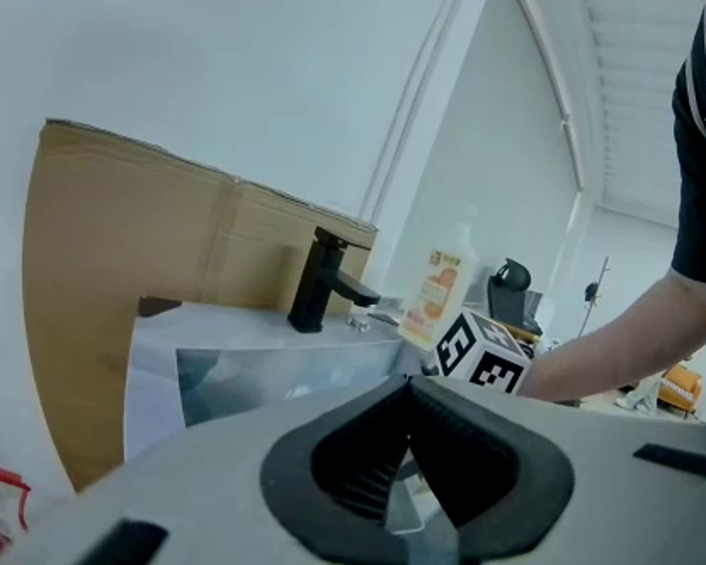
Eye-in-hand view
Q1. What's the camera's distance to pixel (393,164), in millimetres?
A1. 542

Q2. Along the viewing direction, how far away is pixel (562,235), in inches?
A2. 109.3

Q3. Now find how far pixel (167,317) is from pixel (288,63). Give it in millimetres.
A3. 439

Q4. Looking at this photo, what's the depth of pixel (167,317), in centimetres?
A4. 32.9

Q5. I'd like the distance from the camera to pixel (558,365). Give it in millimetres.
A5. 208

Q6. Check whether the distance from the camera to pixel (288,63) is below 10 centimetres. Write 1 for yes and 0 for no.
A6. 0

